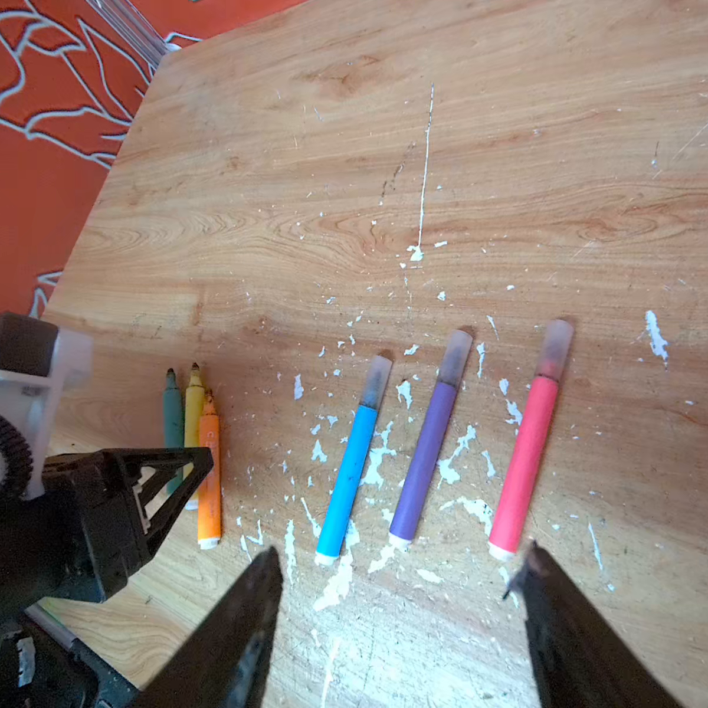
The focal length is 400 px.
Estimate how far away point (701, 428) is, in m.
0.207
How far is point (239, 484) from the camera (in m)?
0.319
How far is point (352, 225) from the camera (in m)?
0.361
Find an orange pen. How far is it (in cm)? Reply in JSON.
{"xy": [208, 423], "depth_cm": 34.0}
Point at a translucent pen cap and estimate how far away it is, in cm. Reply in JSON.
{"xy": [558, 333], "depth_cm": 24.5}
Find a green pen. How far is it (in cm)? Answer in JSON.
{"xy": [173, 396], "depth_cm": 36.9}
